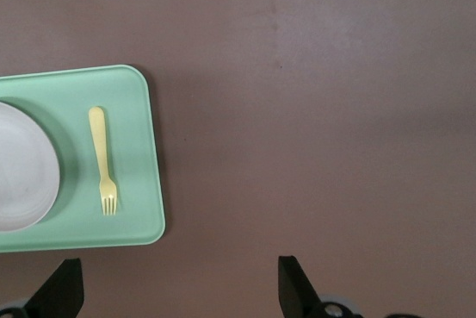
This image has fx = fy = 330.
Relative to the fingertips, the closer of the plate at pixel column 15, row 164 and the fork at pixel column 108, row 188 is the fork.
The distance from the fingertips to the tray at pixel column 58, row 99 is 376 millimetres.
